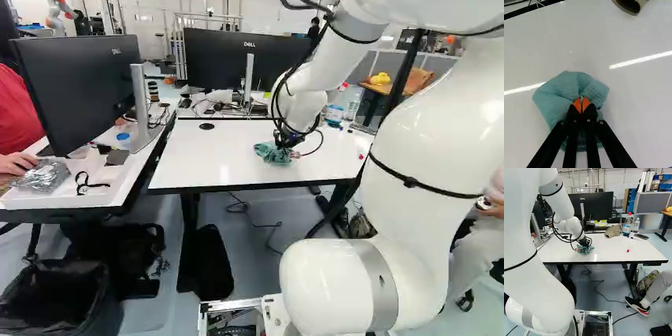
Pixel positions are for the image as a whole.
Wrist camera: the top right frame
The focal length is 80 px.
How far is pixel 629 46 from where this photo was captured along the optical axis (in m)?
0.254

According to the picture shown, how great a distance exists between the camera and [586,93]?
169mm

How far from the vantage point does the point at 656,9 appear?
0.955ft

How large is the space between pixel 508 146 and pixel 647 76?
0.387 metres

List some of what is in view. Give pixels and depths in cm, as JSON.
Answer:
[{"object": "towel", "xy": [554, 100], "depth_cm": 16.7}]

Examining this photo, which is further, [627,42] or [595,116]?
[627,42]

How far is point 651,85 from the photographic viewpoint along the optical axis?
0.218 meters

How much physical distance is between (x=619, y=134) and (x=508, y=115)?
283 millimetres

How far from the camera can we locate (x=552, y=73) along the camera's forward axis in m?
0.233

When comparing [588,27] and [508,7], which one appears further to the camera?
[508,7]

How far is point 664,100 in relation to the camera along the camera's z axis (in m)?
0.207

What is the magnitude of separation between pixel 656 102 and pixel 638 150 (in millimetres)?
114

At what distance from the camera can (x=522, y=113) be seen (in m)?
0.201

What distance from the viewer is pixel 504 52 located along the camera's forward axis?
258 mm

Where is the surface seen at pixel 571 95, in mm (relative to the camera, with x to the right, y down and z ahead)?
(-34, 23, 169)

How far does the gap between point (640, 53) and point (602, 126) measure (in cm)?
22.8

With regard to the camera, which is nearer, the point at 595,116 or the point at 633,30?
the point at 595,116

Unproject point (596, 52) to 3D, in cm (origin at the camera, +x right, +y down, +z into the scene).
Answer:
(2.5, -9.3, 25.1)
